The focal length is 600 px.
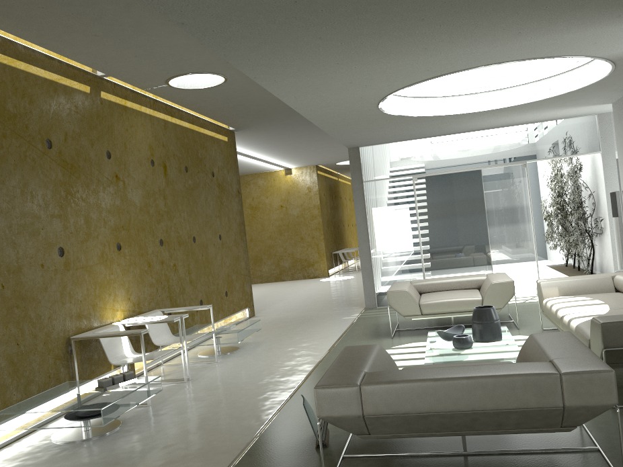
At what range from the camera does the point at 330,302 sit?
1131 cm

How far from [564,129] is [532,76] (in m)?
2.30

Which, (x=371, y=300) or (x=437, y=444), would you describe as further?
(x=371, y=300)

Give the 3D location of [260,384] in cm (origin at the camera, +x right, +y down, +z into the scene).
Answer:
(-48, 143, 566)

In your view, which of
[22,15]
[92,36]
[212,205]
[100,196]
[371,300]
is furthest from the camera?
[371,300]

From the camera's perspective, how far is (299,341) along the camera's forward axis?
7.62 m

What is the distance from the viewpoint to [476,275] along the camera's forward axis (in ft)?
25.4

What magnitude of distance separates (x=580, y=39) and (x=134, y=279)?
5054mm

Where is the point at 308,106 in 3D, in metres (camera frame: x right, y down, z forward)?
(-0.03, -1.34, 6.30)

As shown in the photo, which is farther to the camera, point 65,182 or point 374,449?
point 65,182

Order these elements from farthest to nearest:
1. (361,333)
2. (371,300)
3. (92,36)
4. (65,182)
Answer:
(371,300) → (361,333) → (65,182) → (92,36)

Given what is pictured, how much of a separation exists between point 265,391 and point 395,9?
340 cm

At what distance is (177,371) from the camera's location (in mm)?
6663

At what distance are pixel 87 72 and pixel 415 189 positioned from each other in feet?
17.7

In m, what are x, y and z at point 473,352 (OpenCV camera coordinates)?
(1.39, 1.02, 5.09)

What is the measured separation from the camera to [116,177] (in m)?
6.59

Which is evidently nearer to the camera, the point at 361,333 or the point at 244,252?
the point at 361,333

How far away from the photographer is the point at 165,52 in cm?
591

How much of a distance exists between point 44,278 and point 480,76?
17.0 feet

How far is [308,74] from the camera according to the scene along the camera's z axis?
5.03 m

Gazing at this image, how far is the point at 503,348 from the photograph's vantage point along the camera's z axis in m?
5.12

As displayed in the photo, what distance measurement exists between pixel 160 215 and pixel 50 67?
2.38 metres

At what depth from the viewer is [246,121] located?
32.3 ft
